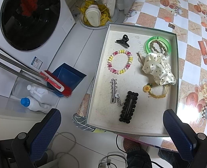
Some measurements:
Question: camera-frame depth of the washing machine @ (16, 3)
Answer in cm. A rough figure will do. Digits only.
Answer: 44

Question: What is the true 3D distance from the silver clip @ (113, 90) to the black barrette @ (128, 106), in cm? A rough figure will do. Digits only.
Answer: 6

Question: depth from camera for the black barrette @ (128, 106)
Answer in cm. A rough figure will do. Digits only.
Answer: 30

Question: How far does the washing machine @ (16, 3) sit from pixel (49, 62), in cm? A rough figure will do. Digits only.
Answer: 59

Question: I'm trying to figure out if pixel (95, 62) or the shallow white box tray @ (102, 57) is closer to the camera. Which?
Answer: shallow white box tray @ (102, 57)

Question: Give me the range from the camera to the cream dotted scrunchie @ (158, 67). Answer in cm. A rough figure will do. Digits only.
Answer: 26

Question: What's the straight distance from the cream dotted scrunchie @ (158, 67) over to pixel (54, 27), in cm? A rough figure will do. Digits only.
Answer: 86

